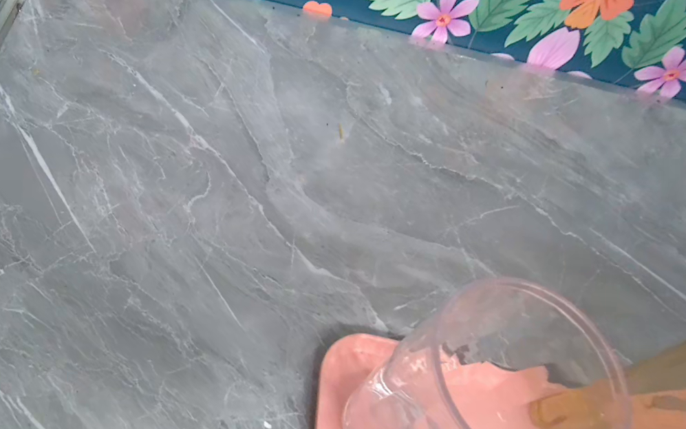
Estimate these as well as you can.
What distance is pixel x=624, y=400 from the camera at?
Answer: About 228 millimeters.
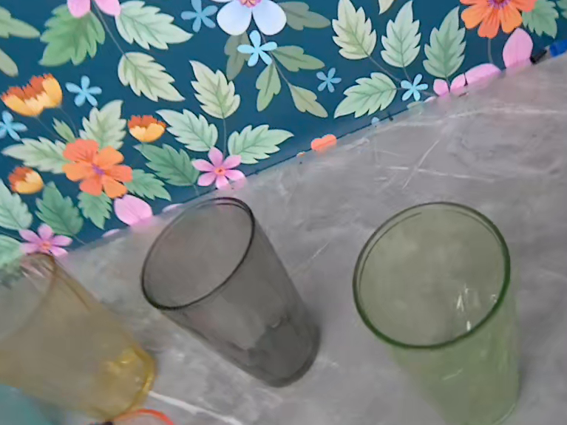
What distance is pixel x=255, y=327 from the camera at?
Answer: About 358 millimeters.
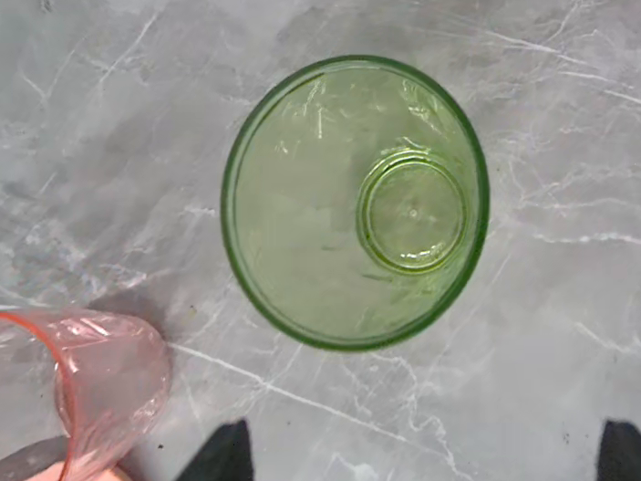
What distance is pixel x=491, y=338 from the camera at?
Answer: About 313 millimeters.
